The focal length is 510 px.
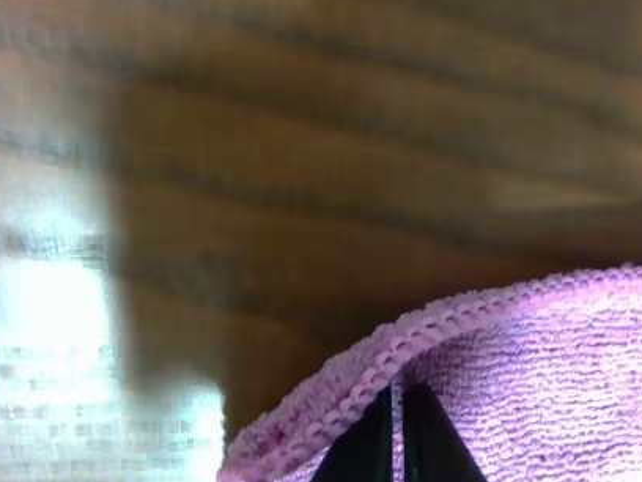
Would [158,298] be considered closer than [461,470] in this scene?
No

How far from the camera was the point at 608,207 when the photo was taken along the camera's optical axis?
9.2 cm

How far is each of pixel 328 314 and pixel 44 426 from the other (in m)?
0.050

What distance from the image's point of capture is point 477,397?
0.330ft

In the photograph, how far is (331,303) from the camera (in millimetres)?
92

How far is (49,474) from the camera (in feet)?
0.315

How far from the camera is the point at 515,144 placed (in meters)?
0.086

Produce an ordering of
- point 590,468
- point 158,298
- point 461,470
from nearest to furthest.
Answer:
point 461,470, point 158,298, point 590,468

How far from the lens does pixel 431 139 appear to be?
3.31 inches

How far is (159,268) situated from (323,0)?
0.160ft

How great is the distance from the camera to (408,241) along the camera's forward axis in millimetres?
90

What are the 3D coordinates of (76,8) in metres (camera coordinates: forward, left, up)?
(0.073, 0.033, 0.031)

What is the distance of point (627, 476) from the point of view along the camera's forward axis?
0.367 feet

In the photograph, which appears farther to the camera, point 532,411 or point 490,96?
point 532,411

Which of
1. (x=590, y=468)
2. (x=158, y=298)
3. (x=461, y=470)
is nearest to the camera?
(x=461, y=470)

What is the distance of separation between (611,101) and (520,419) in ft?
0.218

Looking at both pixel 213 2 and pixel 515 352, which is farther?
pixel 515 352

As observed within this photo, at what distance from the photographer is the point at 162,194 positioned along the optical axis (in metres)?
0.082

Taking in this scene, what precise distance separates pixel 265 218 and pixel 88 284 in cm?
2.9

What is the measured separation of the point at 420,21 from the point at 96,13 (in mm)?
46

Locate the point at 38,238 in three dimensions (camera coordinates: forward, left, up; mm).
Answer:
(82, 42, 0)

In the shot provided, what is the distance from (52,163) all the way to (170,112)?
1.8 cm

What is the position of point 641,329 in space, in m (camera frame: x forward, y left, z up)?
(0.101, -0.068, -0.019)
